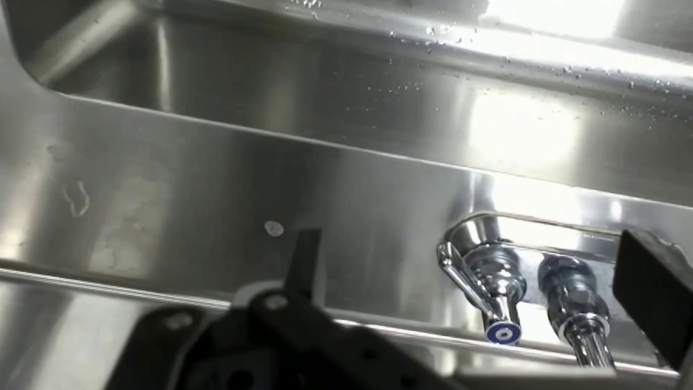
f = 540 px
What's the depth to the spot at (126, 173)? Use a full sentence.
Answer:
Seen from the camera, the spot at (126, 173) lies at a depth of 12.4 inches.
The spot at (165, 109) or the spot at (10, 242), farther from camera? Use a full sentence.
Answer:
Given the spot at (165, 109) and the spot at (10, 242), the farther one from the lens is the spot at (10, 242).
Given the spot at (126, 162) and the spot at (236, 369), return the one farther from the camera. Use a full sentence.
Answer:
Of the spot at (126, 162) and the spot at (236, 369), the one with the larger depth is the spot at (126, 162).
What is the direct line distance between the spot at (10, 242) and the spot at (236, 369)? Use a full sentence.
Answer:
The real-world distance between the spot at (10, 242) and the spot at (236, 369) is approximately 12.1 inches.
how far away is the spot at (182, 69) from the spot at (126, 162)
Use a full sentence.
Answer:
Going straight from the spot at (126, 162) to the spot at (182, 69) covers 2.6 inches.
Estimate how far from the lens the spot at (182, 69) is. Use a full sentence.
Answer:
The camera is separated from the spot at (182, 69) by 13.0 inches.
